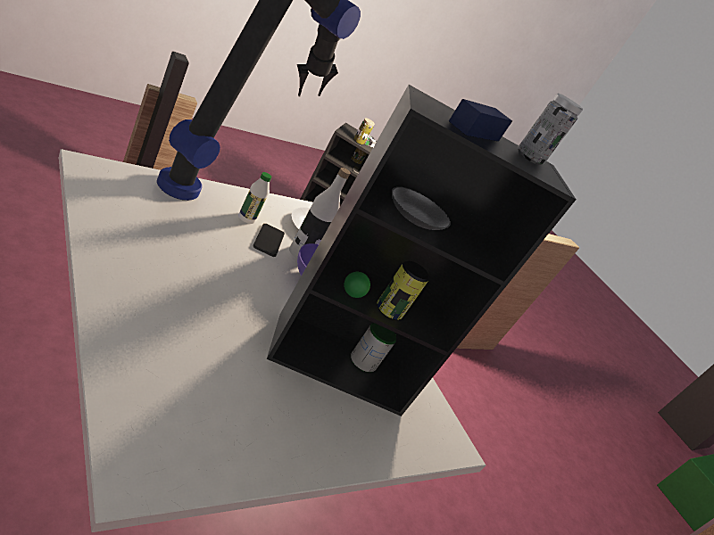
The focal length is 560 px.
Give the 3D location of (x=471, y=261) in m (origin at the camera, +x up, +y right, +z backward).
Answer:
(0.012, 0.231, -1.137)

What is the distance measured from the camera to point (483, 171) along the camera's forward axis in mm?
1202

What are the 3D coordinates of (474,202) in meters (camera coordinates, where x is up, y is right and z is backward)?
(0.142, 0.258, -1.240)

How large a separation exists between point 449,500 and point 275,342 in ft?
5.008

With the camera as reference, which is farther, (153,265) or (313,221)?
(313,221)

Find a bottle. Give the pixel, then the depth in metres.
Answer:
(319, 215), 1.592 metres

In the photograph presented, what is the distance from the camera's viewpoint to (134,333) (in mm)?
1152

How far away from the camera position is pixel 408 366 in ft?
4.668

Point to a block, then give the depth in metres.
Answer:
[479, 120], 1.006 metres

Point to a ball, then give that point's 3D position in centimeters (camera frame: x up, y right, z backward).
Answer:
[357,284], at (-3.7, 0.1, -119.3)

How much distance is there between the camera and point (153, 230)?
4.741ft

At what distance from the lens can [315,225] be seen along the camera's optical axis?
1.608 meters

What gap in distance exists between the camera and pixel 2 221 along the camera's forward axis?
2.421m

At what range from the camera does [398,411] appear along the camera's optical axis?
1341mm

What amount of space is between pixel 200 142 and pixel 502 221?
83.0cm

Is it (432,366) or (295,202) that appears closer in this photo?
(432,366)

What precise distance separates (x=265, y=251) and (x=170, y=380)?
57.8 cm

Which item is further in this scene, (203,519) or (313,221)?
(203,519)

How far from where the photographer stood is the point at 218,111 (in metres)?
1.520

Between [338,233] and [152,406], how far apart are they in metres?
0.475
